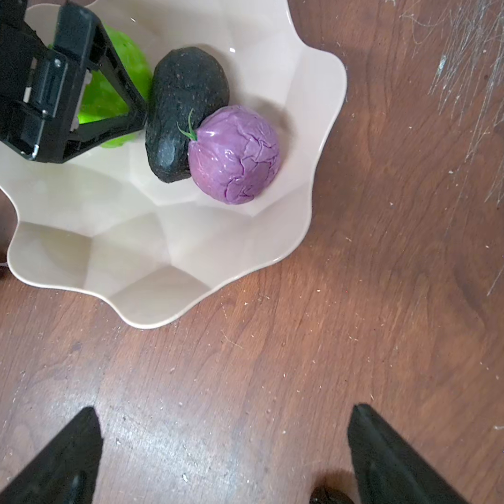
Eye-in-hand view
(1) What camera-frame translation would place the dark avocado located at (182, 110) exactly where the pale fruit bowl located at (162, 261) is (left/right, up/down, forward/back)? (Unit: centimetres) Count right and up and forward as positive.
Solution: [-1.8, -9.8, +2.0]
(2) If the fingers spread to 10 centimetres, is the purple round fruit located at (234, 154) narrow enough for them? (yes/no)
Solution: yes
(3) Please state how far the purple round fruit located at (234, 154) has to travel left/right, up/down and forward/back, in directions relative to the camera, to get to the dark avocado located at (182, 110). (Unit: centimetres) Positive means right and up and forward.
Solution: [-3.5, +3.4, +1.9]
